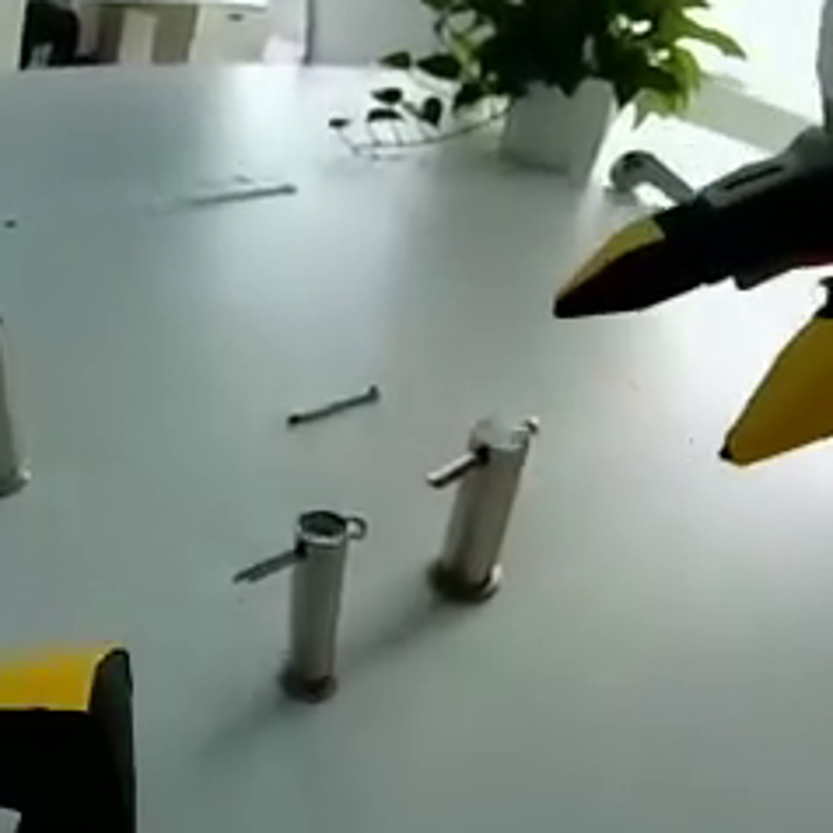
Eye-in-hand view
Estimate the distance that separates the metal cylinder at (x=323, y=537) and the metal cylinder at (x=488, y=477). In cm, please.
7

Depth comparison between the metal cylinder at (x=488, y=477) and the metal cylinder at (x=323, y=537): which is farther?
metal cylinder at (x=488, y=477)

